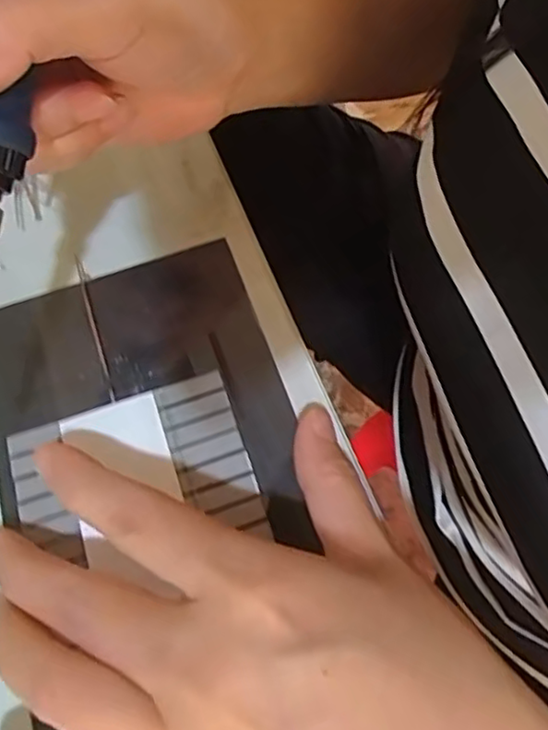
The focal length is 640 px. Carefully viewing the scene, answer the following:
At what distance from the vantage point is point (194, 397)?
242mm

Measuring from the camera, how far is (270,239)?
1.230ft

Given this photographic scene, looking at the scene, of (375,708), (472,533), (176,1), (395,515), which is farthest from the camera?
(395,515)

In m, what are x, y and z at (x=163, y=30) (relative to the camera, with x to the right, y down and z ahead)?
(-0.032, -0.098, 0.176)

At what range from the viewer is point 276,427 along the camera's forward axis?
370 mm

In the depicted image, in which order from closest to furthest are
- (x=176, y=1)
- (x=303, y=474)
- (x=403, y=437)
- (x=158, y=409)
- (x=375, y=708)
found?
(x=375, y=708) → (x=176, y=1) → (x=303, y=474) → (x=158, y=409) → (x=403, y=437)

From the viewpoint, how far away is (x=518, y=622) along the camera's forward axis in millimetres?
356

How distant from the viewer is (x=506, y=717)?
0.511ft

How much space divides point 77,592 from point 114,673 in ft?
0.082

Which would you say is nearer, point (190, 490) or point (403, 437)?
point (190, 490)

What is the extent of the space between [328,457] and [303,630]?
63mm

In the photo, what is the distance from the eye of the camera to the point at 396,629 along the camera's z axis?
0.542ft

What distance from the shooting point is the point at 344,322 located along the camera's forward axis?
0.417 m

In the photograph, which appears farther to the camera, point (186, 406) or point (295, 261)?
point (295, 261)

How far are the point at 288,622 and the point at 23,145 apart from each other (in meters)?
0.143

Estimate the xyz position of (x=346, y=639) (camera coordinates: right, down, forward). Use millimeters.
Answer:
(17, 62, 161)

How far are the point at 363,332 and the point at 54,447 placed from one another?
10.07 inches

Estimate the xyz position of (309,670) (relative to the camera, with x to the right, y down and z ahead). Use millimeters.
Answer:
(8, 67, 157)

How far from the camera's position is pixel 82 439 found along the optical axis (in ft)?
0.773

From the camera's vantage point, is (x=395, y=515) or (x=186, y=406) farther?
(x=395, y=515)

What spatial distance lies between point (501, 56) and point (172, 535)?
0.179 metres

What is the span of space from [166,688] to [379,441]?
0.555 m

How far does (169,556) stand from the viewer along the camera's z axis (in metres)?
0.178
